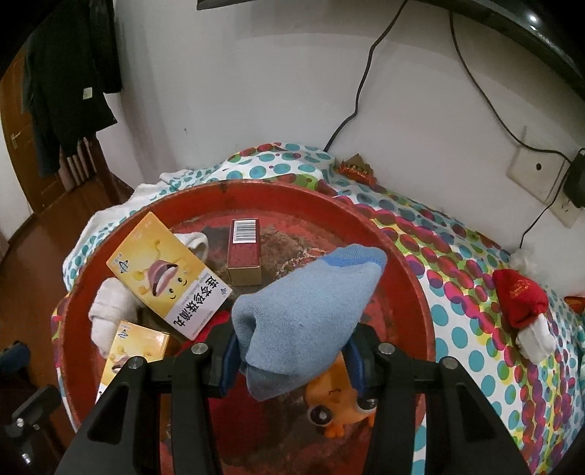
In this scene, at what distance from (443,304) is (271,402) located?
19.2cm

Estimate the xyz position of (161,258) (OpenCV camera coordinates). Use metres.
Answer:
(-0.090, 0.007, 0.136)

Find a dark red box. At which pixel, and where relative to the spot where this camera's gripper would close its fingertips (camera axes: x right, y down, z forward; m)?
(244, 252), offset (-0.043, -0.033, 0.064)

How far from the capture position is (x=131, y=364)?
0.060 m

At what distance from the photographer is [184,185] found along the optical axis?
537 millimetres

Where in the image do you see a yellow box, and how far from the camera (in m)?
[168,274], 0.138 m

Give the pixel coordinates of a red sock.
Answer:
[521,300]

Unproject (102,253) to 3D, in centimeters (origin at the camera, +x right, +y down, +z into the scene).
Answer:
(-20.3, 0.6, 17.8)

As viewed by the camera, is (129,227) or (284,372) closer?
(284,372)

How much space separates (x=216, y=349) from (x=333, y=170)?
331 mm

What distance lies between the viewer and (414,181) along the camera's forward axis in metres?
0.305

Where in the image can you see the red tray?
[399,289]

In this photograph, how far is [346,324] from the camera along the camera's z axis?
0.280 feet

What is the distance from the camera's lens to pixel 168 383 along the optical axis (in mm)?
62

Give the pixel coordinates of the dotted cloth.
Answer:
(475, 347)

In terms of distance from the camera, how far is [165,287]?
0.136 meters

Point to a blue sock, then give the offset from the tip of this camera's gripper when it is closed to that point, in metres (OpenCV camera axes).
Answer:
(304, 311), offset (0.003, -0.014, -0.049)

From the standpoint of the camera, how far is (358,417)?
0.103 m

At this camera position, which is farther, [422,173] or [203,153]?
[203,153]

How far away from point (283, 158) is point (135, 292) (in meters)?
0.277

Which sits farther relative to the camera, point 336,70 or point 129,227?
point 336,70

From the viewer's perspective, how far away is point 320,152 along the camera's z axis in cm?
35.6

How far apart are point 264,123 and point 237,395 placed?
0.438 meters
